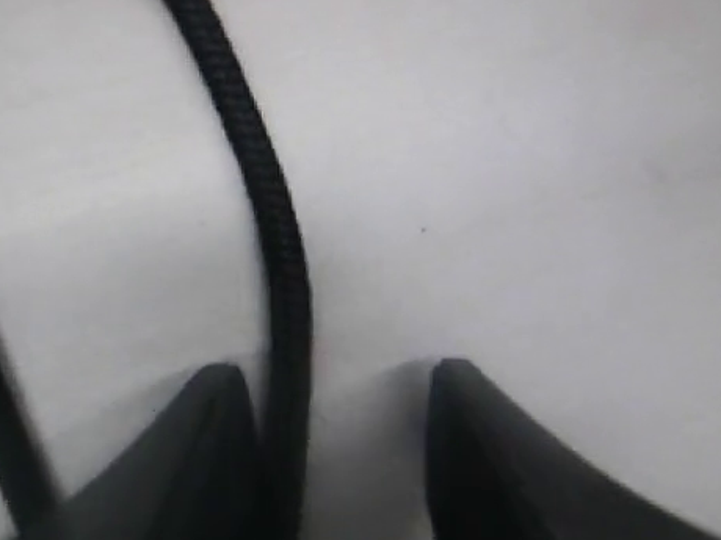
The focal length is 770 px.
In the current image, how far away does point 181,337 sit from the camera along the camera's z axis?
126 millimetres

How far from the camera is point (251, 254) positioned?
5.04 inches

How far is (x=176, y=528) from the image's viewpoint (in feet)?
0.29

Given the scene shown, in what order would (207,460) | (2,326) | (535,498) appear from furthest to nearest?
(2,326) → (207,460) → (535,498)

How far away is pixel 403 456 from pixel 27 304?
6.6 cm

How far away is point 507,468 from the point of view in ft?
0.29

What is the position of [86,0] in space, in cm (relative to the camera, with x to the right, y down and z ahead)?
(-4.6, -4.5, 12.7)

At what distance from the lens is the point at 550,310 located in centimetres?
13.3

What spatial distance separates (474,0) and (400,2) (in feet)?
0.04

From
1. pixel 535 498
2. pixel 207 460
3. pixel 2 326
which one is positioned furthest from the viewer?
pixel 2 326

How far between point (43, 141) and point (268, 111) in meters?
0.04

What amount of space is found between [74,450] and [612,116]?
106 mm

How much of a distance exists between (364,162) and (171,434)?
0.191 ft

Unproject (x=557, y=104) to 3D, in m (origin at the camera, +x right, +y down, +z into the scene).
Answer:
(0.034, -0.029, 0.136)

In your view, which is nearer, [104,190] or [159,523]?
[159,523]

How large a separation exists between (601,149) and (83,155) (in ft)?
0.29

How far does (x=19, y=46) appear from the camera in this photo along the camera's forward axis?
4.92 inches

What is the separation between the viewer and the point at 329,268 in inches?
5.07

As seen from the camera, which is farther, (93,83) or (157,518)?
(93,83)

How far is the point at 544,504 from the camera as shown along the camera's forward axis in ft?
0.25

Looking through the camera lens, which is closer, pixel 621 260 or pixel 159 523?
pixel 159 523

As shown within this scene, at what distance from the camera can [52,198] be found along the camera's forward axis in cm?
12.5

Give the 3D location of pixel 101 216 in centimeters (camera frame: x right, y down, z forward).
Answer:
(-4.3, -0.9, 12.6)
